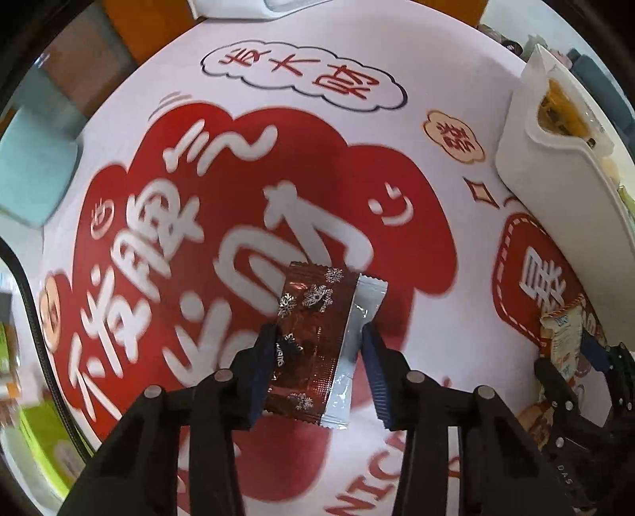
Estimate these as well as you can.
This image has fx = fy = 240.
**I'd like to know how much farther pixel x=245, y=95 is than pixel x=239, y=347 from where the camera is.
Options: 0.009 m | 0.005 m | 0.017 m | 0.033 m**
0.033 m

**Depth estimate for pixel x=197, y=209, please.
Options: 0.241 m | 0.140 m**
0.140 m

**Determine whether pixel x=372, y=282 or pixel x=155, y=214 is closer to the camera.
Options: pixel x=155, y=214 | pixel x=372, y=282**
pixel x=372, y=282

**How far does pixel x=276, y=120 lie from the point of view of this shot?
Options: 0.334 m | 0.733 m | 0.152 m**
0.152 m

**Give me the depth of pixel x=393, y=255.
Options: 0.134 m | 0.251 m**
0.134 m

